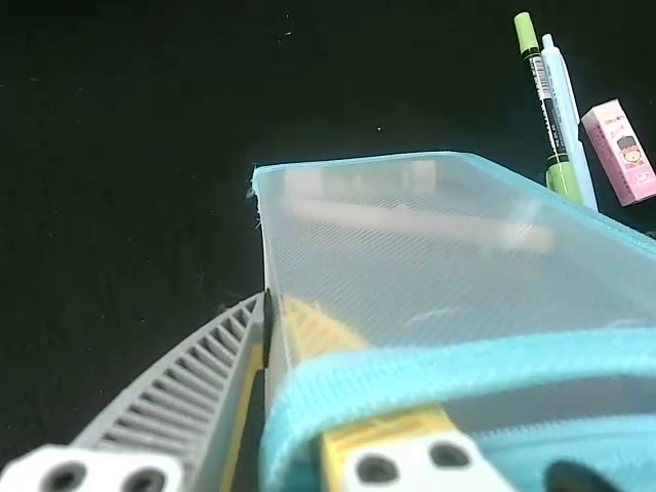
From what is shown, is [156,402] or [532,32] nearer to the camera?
[156,402]

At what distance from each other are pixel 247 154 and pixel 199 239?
0.271 feet

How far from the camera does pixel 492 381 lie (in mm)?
89

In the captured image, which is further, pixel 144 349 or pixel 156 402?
pixel 144 349

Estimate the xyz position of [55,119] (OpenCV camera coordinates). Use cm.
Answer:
(-23.5, -10.8, 42.2)

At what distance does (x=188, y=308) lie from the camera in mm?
360

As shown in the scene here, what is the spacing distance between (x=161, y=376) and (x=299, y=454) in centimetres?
3.3

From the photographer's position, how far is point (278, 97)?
16.00 inches

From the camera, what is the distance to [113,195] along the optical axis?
395 millimetres

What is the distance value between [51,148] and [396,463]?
0.438 m

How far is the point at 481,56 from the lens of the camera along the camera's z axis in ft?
1.305

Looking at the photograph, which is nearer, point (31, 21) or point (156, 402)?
point (156, 402)

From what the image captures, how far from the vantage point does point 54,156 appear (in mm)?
411

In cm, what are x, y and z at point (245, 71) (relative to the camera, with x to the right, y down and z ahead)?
(-6.4, -15.0, 41.7)

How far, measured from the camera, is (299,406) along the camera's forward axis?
0.085 meters

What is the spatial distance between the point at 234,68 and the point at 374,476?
0.404m

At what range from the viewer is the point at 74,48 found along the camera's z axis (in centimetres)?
44.1

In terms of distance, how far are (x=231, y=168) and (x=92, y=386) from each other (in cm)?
19.9

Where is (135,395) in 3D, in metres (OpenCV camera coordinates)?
(-0.035, 0.030, 0.091)

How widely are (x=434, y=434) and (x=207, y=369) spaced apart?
4.9cm

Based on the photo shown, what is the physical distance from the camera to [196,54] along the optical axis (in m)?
0.426
